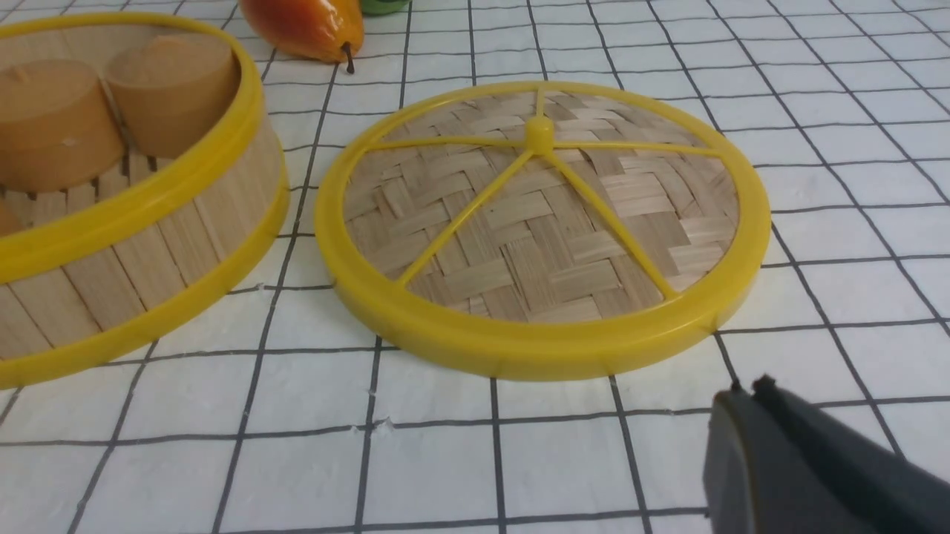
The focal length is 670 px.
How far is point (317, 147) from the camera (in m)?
0.398
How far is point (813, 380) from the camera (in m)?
0.263
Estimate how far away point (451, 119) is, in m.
0.371
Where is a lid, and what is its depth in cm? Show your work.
Position in the image: (541, 223)
Endpoints: (315, 231), (770, 231)
Apparent span = 770 − 315 = 455 px
Real span ≈ 20.6 cm
Depth = focal length × real span / apparent span = 670 × 20.6 / 455 = 30.3 cm
